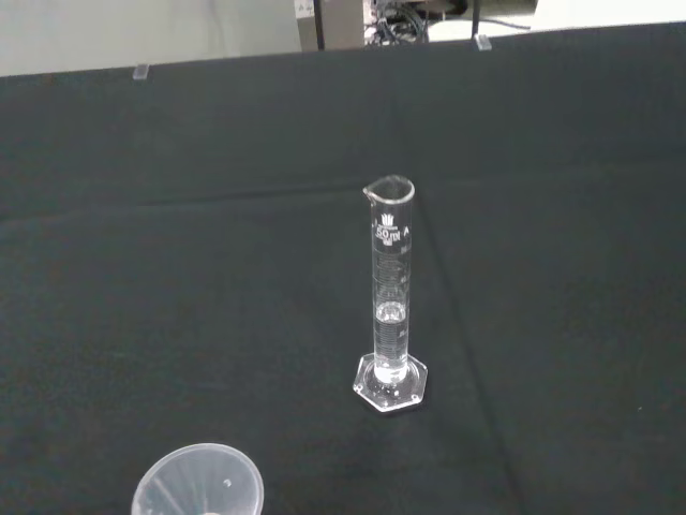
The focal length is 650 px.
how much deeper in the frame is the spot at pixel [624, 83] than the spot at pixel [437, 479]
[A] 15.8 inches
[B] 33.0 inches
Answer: A
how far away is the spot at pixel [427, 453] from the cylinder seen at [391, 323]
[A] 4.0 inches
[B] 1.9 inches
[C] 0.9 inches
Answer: A
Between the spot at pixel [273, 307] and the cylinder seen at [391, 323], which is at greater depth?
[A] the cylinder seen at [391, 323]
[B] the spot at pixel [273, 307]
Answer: B
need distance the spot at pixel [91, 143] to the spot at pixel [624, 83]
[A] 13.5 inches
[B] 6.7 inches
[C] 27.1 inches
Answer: C
